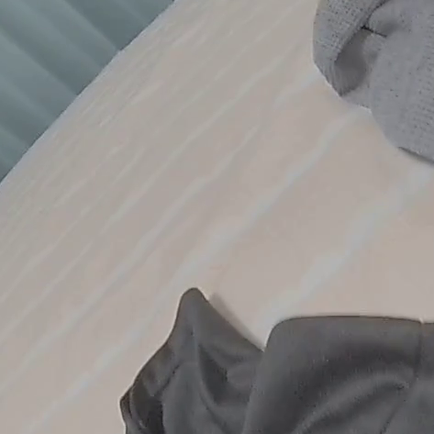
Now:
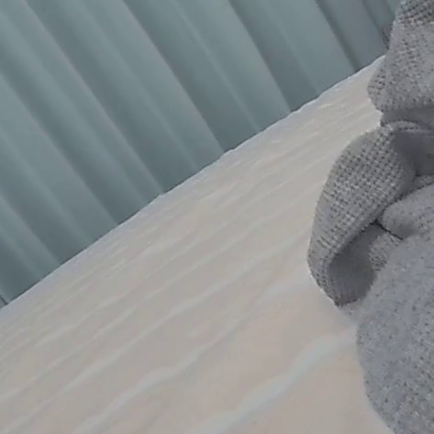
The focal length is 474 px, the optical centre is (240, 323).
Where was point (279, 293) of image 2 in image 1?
[287, 98]
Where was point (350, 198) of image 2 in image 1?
[343, 9]
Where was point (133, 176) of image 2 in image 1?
[84, 44]
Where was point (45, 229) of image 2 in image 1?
[7, 117]
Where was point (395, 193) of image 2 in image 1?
[377, 1]
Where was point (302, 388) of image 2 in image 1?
[332, 154]
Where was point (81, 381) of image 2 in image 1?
[121, 214]
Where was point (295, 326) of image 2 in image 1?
[311, 117]
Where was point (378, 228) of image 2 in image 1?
[366, 30]
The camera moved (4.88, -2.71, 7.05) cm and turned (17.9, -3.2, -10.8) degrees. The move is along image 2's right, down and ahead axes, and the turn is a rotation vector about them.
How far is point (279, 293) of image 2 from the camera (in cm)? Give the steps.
In image 1: (287, 98)
Lens distortion: too large to triangulate
Depth by eye: about 27.5 cm
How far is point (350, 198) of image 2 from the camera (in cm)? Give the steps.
In image 1: (343, 9)
Lens distortion: too large to triangulate
Depth by eye: about 20.4 cm
